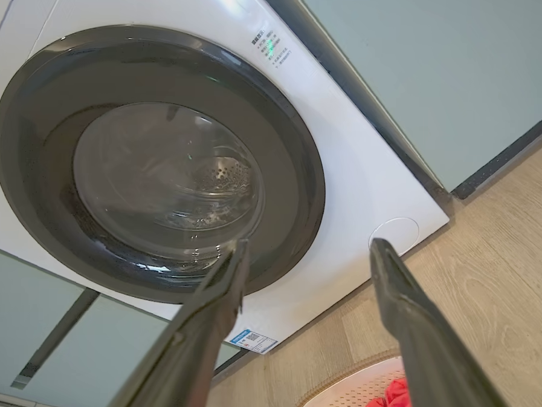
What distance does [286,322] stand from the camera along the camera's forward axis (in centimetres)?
74.2

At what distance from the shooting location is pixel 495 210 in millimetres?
562

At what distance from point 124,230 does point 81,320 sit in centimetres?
28.5

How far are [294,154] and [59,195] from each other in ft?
1.222

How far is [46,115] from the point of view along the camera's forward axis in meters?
0.423

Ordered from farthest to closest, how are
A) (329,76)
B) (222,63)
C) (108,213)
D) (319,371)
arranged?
(319,371) → (108,213) → (329,76) → (222,63)

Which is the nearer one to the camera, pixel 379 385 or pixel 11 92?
pixel 11 92

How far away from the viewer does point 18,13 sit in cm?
38.3

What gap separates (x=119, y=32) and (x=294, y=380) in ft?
2.513

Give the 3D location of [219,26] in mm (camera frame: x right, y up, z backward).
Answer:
(-68, 231, -394)

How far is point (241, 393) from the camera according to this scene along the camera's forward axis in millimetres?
852

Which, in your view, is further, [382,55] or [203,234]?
[203,234]

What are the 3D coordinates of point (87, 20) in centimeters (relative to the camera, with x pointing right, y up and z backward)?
(-22.8, 22.7, -38.6)

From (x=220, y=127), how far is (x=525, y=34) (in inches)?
20.19

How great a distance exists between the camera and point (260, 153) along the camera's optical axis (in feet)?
1.538

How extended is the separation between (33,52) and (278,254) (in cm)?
46.6

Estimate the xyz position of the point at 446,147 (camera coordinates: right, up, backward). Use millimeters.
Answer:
(324, 103, -518)

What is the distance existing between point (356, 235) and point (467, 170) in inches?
10.08

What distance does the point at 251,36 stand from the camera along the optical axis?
1.316 feet

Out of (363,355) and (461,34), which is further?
(363,355)

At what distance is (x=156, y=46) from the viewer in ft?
1.241

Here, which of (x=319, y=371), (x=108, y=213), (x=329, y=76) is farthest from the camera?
(x=319, y=371)

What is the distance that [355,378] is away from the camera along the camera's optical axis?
0.465 metres
